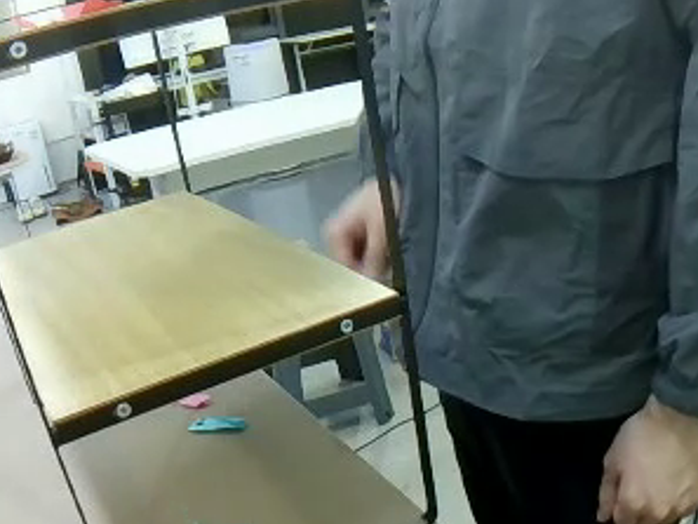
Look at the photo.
[request] Estimate, in the real 3D scene, the distance from point (656, 400) to point (468, 236).
a) 0.192 metres
b) 0.365 metres
[reply] a
[request] Give me the depth of point (506, 5).
a) 0.578 metres
b) 1.165 metres
[reply] a
[request] How much distance lies between point (687, 78) and point (680, 417), point to point?
a) 0.112 metres
b) 0.220 metres
[reply] b
[request] Which of the two, point (680, 417) or point (468, 236), is further from the camera?
a) point (468, 236)
b) point (680, 417)
[reply] a
[request] What's the 3D distance point (588, 200) to point (506, 5)?
a) 0.072 metres
b) 0.310 metres
c) 0.150 metres
[reply] c
[request] Is the gap between the camera and point (687, 78) smaller than 0.2 metres?
a) No
b) Yes
[reply] a
[request] Which of the two, point (217, 426) or point (588, 200), is further from the camera?
a) point (588, 200)
b) point (217, 426)
[reply] b
[request] Depth of point (656, 400) from the viewer?
a) 0.255 metres
b) 0.535 metres
[reply] b
